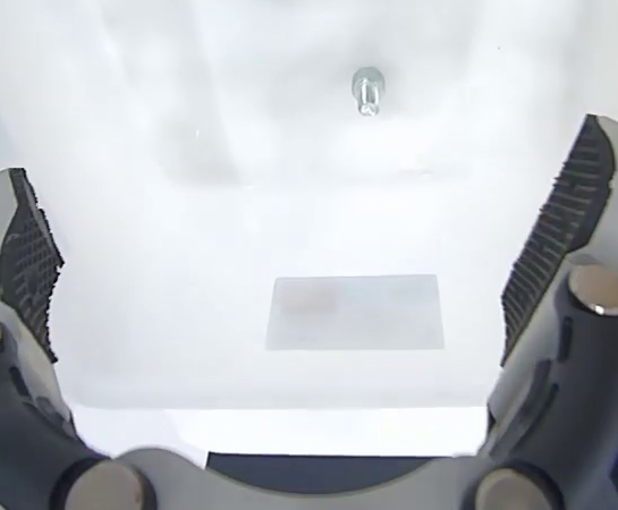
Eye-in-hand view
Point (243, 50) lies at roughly 7.7 inches from the camera.
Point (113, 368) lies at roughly 7.9 inches from the camera.
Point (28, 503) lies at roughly 2.7 inches from the camera.
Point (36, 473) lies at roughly 2.8 inches from the camera.
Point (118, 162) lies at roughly 9.5 inches from the camera.
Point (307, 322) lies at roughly 7.8 inches from the camera.
